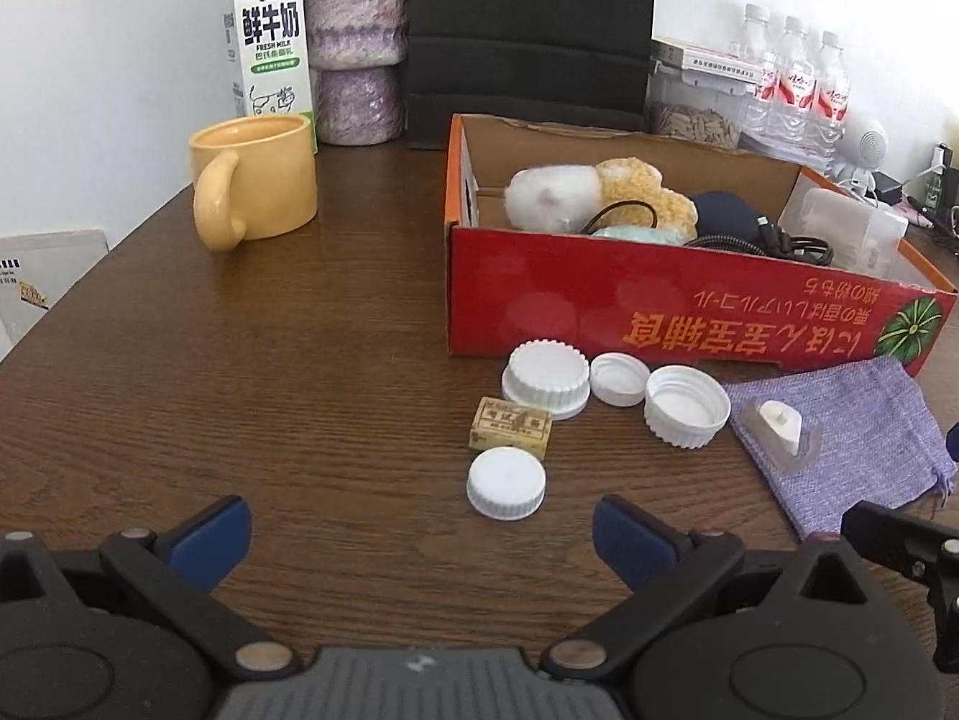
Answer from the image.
Robot gripper fingers open to 7 cm: is the small white bottle cap seen at (507, 479) narrow enough to fit between them? Reply YES or NO. Answer: YES
If the small white bottle cap seen at (507, 479) stays put, which way does the yellow mug seen at (255, 187) go to reach it, right or left? Answer: right
Using the red box seen at (650, 301) as the anchor, say whether the yellow mug seen at (255, 187) is right or left of it in the image. Answer: left
